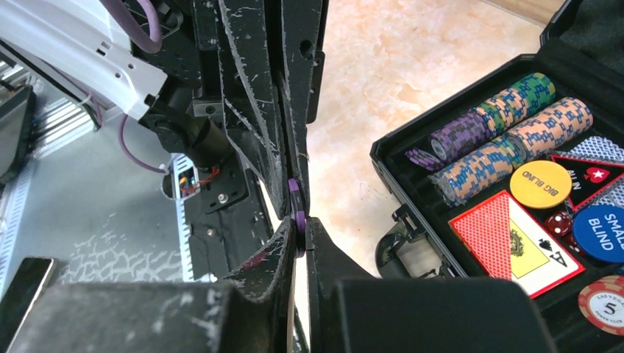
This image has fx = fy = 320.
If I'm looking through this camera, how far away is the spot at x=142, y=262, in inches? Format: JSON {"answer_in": 17.7}
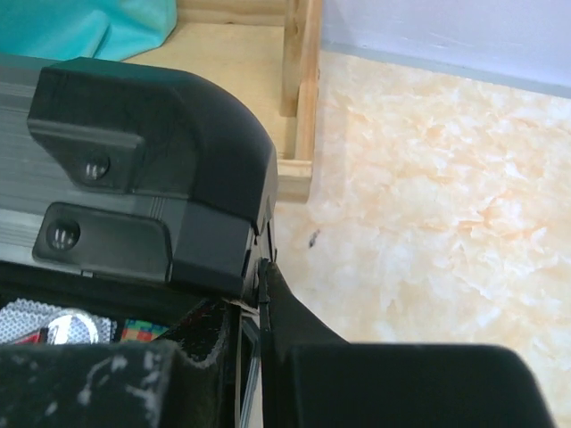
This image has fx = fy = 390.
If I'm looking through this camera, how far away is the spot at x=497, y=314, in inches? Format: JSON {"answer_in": 13.0}
